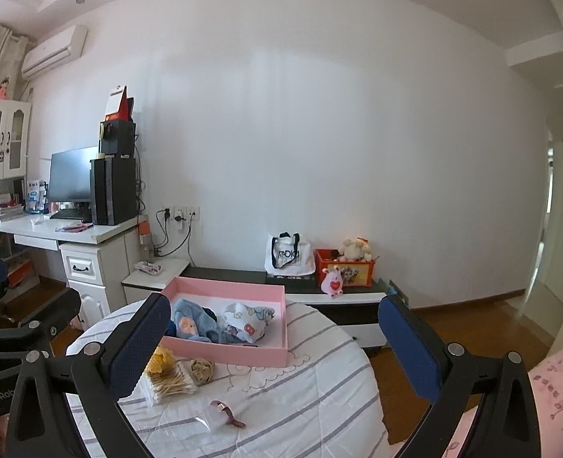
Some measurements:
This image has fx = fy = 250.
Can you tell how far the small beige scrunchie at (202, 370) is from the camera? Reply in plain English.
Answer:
Looks like 13.0 in.
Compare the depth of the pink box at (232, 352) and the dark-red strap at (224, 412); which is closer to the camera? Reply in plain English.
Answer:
The dark-red strap, I think.
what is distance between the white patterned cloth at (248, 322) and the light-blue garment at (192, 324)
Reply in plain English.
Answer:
roughly 4.2 in
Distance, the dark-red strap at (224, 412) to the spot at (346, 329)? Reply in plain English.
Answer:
Around 44.0 in.
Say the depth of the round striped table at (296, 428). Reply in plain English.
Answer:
It's roughly 10.1 in from the lens.
